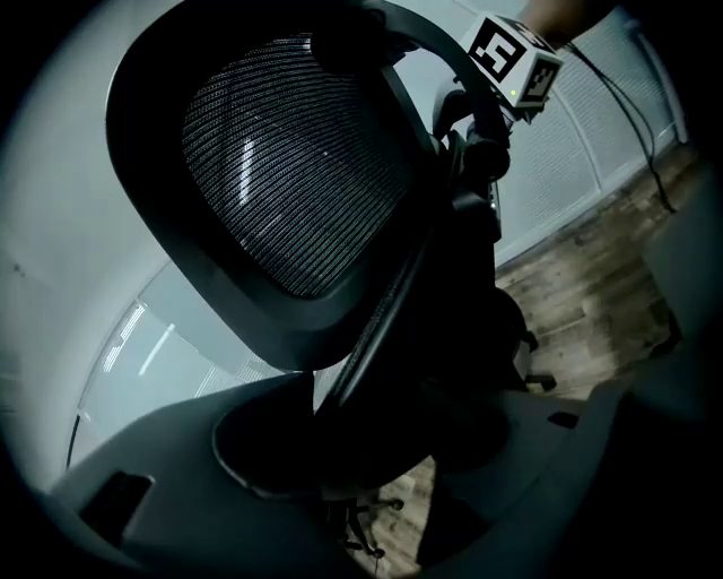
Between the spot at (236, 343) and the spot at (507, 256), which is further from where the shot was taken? The spot at (236, 343)
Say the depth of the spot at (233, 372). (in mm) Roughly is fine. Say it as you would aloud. One thousand one hundred forty-nine millimetres
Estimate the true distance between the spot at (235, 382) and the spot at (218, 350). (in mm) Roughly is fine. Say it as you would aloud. Three hundred thirteen millimetres
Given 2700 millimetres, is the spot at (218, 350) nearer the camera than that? Yes
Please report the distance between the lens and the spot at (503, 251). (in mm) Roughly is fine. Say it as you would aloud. One thousand forty-six millimetres
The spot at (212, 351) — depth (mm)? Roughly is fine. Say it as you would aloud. One thousand one hundred twenty-seven millimetres
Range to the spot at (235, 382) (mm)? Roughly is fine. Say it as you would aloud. One thousand one hundred twenty-five millimetres
